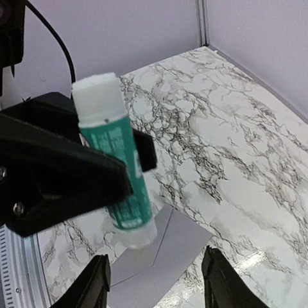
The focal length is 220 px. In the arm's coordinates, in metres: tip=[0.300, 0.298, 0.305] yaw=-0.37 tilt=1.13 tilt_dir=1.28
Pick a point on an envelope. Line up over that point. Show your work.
Envelope: pixel (170, 253)
Spot straight below the gripper: (181, 291)
Error right in the picture ~ -0.016 m
Error up in the picture ~ 0.069 m
Picture right, in the arm's axes = (cos(yaw), sin(yaw)) = (cos(-0.37), sin(-0.37)) = (0.932, -0.362)
Picture up, in the arm's axes = (-sin(yaw), cos(yaw)) = (0.362, 0.932)
Move = error right * picture right + error up * picture up = -0.016 * (0.932, -0.362) + 0.069 * (0.362, 0.932) = (0.010, 0.070) m
Target = tip + move = (0.300, 0.298) + (0.010, 0.070) = (0.310, 0.368) m
Distance to move = sqrt(0.010**2 + 0.070**2) = 0.071 m
Lined up before moving (within 0.02 m)? 0.071 >= 0.02, so no
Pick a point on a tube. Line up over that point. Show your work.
Tube: pixel (117, 140)
Spot straight below the gripper: (181, 291)
Error right in the picture ~ -0.003 m
Error up in the picture ~ 0.033 m
Picture right, in the arm's axes = (cos(yaw), sin(yaw)) = (cos(-0.37), sin(-0.37)) = (0.932, -0.362)
Picture up, in the arm's axes = (-sin(yaw), cos(yaw)) = (0.362, 0.932)
Move = error right * picture right + error up * picture up = -0.003 * (0.932, -0.362) + 0.033 * (0.362, 0.932) = (0.009, 0.032) m
Target = tip + move = (0.300, 0.298) + (0.009, 0.032) = (0.309, 0.330) m
Distance to move = sqrt(0.009**2 + 0.032**2) = 0.033 m
Lined up before moving (within 0.02 m)? 0.033 >= 0.02, so no
